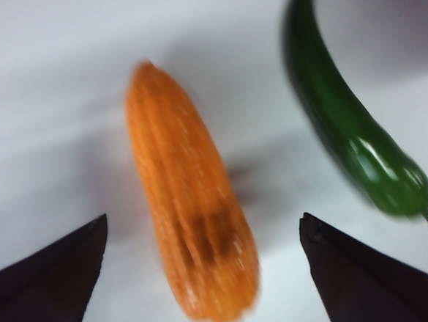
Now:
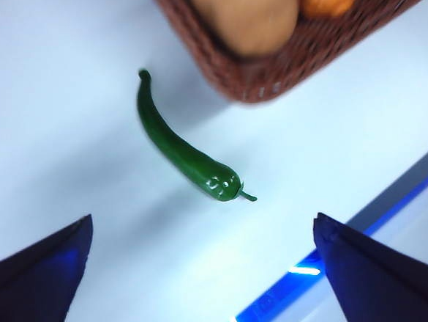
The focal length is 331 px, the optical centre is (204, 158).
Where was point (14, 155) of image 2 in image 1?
[85, 55]
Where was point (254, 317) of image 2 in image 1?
out of view
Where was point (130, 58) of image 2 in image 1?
out of view
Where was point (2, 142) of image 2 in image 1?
[72, 32]
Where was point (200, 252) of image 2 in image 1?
hidden
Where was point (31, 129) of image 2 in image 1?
[118, 23]
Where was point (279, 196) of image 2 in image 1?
out of view
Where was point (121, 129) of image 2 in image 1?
[247, 57]
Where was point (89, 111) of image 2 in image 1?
[207, 18]
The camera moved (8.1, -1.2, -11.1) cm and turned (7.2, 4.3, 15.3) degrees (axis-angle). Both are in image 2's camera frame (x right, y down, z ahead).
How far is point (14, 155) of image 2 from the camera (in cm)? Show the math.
In image 1: (85, 55)
Lens distortion: small
Corrected for the turn = (85, 55) rotated by (-7.2, -4.3, -15.3) degrees = (42, 134)
Parallax in x = 42 − 14 = 28 px
Pixels from centre = 42 − 204 = -162 px
Depth = (focal length × move right − pixels from centre × move ahead) ÷ parallax = (331 × 8.1 − (-162) × (-11.1)) ÷ 28 = (2681.1 − 1798.2) ÷ 28 = 882.9 ÷ 28 = 31.5 cm
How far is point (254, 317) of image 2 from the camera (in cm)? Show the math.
In image 1: out of view, so can't triangulate
Depth ≈ 31.2 cm
